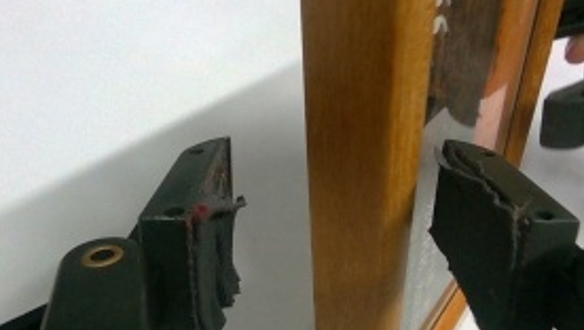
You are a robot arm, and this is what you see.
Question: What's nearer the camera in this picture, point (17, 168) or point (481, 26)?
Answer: point (481, 26)

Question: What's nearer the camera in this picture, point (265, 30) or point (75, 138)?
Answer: point (75, 138)

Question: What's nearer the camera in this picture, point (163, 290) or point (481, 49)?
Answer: point (163, 290)

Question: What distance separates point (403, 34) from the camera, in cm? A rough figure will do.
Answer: 7

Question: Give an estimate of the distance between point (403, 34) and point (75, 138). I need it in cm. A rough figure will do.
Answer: 18

